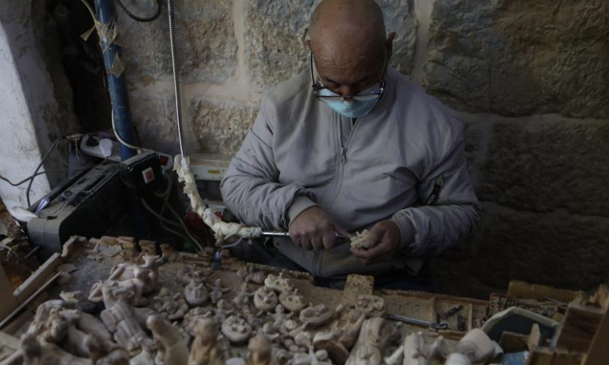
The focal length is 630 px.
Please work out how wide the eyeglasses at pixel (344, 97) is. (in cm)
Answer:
My estimate is 13.4 centimeters.
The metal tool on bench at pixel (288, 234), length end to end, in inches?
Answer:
It's 6.8 inches long.
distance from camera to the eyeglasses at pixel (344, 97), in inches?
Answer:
46.7 inches from the camera.
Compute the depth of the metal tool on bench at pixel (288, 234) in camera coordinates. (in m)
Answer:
It's 1.232 meters away.
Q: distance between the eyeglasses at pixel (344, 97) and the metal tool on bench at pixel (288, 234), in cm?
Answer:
Best guess: 28.7 centimeters.
